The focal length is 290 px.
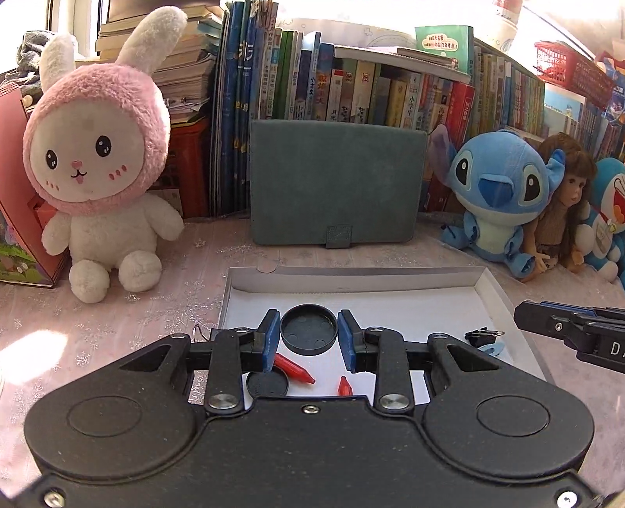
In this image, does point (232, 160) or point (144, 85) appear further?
point (232, 160)

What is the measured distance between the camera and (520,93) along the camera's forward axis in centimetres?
37.9

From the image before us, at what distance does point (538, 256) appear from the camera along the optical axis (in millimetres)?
331

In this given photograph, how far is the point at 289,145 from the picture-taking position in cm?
30.8

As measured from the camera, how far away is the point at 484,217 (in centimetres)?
34.3

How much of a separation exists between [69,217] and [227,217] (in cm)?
21.4

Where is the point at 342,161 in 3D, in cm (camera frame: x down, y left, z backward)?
(-9.7, -3.6, -32.4)

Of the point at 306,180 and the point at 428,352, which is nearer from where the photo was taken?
the point at 428,352

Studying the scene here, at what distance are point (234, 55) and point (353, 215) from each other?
243 millimetres

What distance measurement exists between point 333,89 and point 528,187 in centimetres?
27.9

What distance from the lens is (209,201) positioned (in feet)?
1.288

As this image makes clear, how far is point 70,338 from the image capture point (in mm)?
205

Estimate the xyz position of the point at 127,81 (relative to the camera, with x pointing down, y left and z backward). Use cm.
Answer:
(-14.2, 15.8, -18.4)

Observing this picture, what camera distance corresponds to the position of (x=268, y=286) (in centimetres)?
28.8

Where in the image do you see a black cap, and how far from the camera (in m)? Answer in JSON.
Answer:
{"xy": [309, 330], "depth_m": 0.160}

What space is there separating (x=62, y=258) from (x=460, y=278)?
19.52 inches

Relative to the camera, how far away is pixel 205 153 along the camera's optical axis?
0.351m

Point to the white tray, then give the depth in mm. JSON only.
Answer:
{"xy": [497, 304], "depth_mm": 285}

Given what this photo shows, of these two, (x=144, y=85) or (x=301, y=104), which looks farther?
(x=301, y=104)
